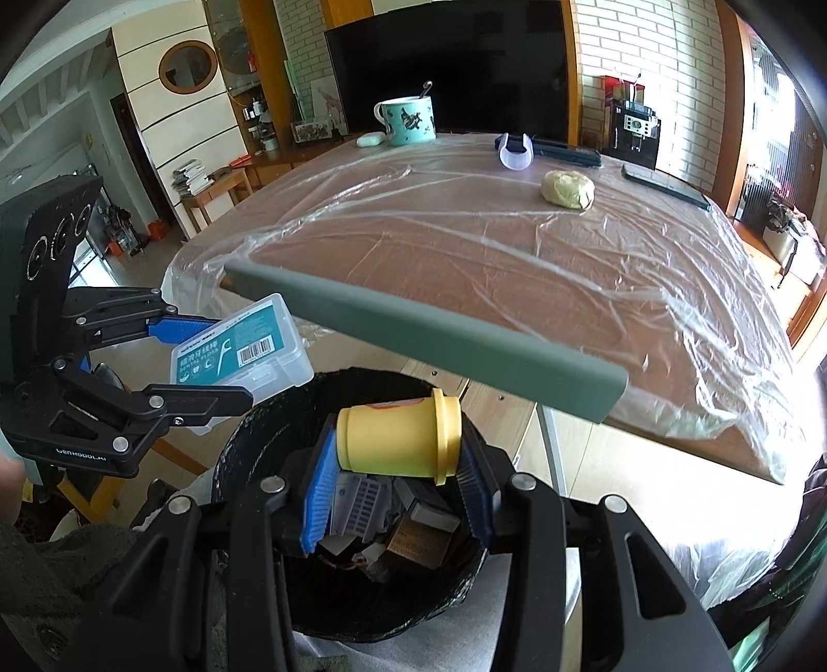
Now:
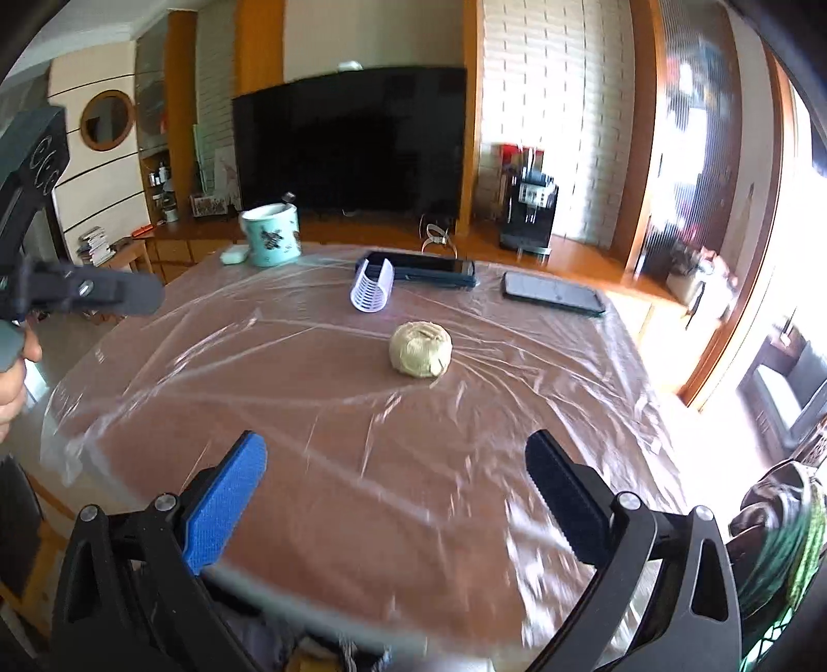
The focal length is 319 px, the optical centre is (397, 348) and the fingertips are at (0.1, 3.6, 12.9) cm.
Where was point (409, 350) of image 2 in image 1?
[562, 183]
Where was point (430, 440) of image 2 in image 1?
[588, 244]
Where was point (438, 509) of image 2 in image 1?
[606, 286]
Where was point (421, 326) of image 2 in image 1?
[567, 173]
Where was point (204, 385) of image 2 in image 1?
[367, 209]
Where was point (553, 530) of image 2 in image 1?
[704, 320]
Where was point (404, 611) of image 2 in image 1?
[593, 350]
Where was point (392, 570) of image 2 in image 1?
[576, 320]
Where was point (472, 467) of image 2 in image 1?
[626, 265]
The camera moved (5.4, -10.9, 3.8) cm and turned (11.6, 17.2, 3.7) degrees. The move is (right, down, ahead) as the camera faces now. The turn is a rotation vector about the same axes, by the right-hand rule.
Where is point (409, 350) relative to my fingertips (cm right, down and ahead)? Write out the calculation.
Match in image 1: (562, 183)
Lens distortion: too large to triangulate
Depth by eye ≈ 26.4 cm
Right of the camera = (x - centre x) × depth / focal length = (409 - 397) × 26.4 / 319 = 1.0 cm
Down from the camera = (y - centre y) × depth / focal length = (350 - 348) × 26.4 / 319 = 0.2 cm
Offset = (right, down, depth) - fingertips = (1.0, 0.2, 26.4) - (0.1, 3.6, 12.9) = (0.9, -3.4, 13.5) cm
Between the fingers? no
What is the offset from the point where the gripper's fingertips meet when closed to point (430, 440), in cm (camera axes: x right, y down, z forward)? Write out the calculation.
Match in image 1: (588, 244)
Lens distortion: too large to triangulate
Depth by eye ≈ 22.2 cm
Right of the camera ≈ 2.3 cm
Down from the camera ≈ 6.6 cm
Offset = (right, down, depth) - fingertips = (2.3, 6.6, 22.2) - (0.1, 3.6, 12.9) = (2.2, 3.0, 9.3) cm
Between the fingers? no
